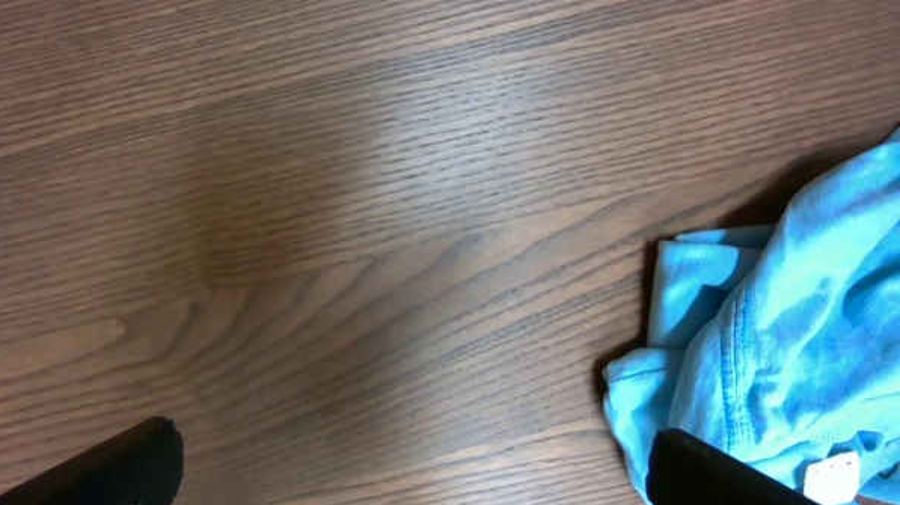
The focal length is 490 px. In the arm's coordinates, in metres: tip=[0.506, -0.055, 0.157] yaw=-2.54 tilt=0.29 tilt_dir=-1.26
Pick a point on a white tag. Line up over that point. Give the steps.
White tag: at (831, 487)
Going straight down, the gripper lands at: (391, 283)
Gap right in the picture ≈ 0.247 m
Gap up in the picture ≈ -0.116 m
Picture right, in the arm's axes = (cos(yaw), sin(yaw)) = (cos(-2.54), sin(-2.54)) = (-0.824, -0.566)
Picture up, in the arm's axes = (-sin(yaw), cos(yaw)) = (0.566, -0.824)
Move = gap right × picture right + gap up × picture up = 0.247 × (-0.824, -0.566) + (-0.116) × (0.566, -0.824) = (-0.269, -0.044) m
Target = tip + move = (0.506, -0.055) + (-0.269, -0.044) = (0.237, -0.099) m
Distance to move = √((-0.269)² + (-0.044)²) = 0.273 m
Lined up before moving (within 0.02 m)? 0.273 ≥ 0.02, so no
